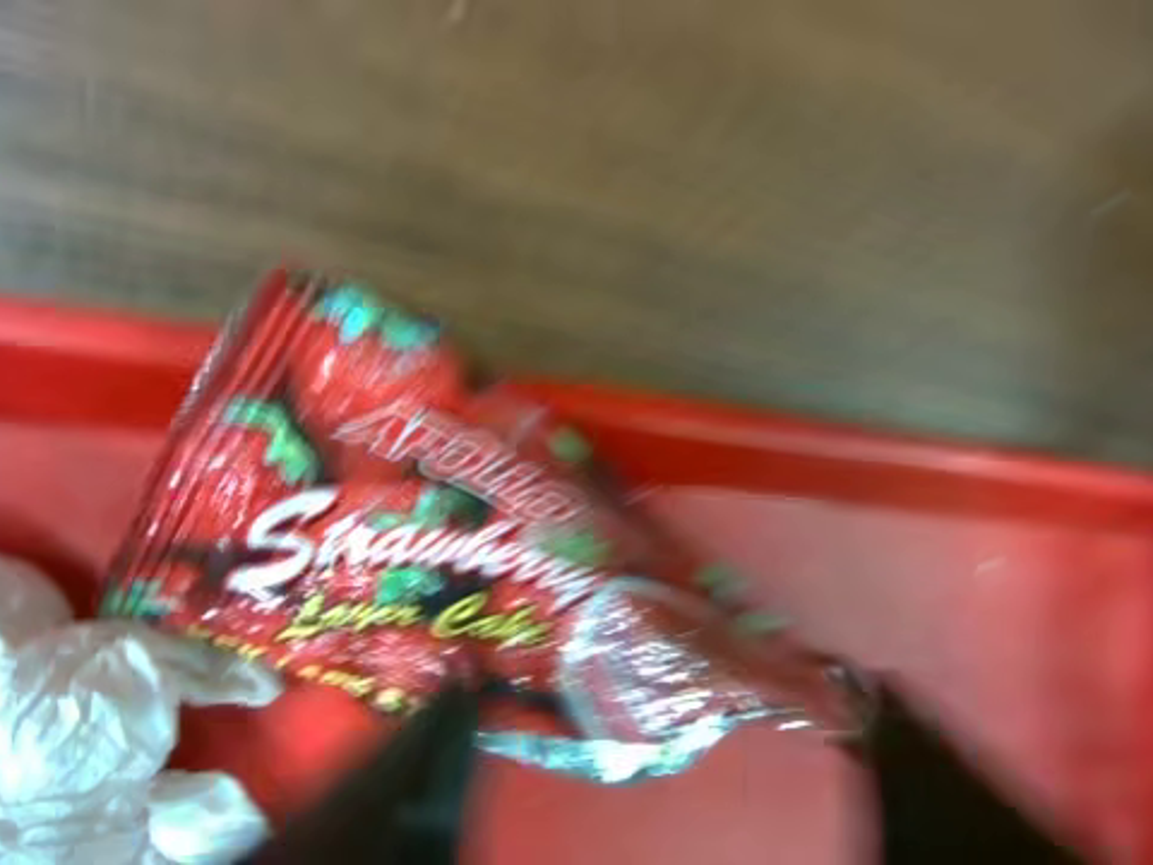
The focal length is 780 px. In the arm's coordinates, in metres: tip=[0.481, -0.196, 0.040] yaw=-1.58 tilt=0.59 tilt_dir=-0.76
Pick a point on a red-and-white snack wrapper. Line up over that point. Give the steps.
Red-and-white snack wrapper: at (428, 565)
Spot straight below the gripper: (622, 673)
Gap right in the picture ≈ -0.025 m
Gap up in the picture ≈ 0.015 m
Picture right, in the arm's axes = (cos(yaw), sin(yaw)) = (cos(-1.58), sin(-1.58)) = (-0.009, -1.000)
Picture up, in the arm's axes = (-sin(yaw), cos(yaw)) = (1.000, -0.009)
Move = gap right * picture right + gap up * picture up = -0.025 * (-0.009, -1.000) + 0.015 * (1.000, -0.009) = (0.015, 0.025) m
Goal = tip + move = (0.481, -0.196) + (0.015, 0.025) = (0.496, -0.171) m
Length of the move = sqrt(0.015^2 + 0.025^2) = 0.029 m
Lined up before the move (within 0.02 m)? 0.029 >= 0.02, so no
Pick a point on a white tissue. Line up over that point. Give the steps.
White tissue: at (25, 710)
Spot straight below the gripper: (622, 673)
Gap right in the picture ≈ -0.069 m
Gap up in the picture ≈ 0.003 m
Picture right, in the arm's axes = (cos(yaw), sin(yaw)) = (cos(-1.58), sin(-1.58)) = (-0.009, -1.000)
Picture up, in the arm's axes = (-sin(yaw), cos(yaw)) = (1.000, -0.009)
Move = gap right * picture right + gap up * picture up = -0.069 * (-0.009, -1.000) + 0.003 * (1.000, -0.009) = (0.004, 0.069) m
Goal = tip + move = (0.481, -0.196) + (0.004, 0.069) = (0.485, -0.127) m
Length of the move = sqrt(0.004^2 + 0.069^2) = 0.069 m
Lined up before the move (within 0.02 m)? 0.069 >= 0.02, so no
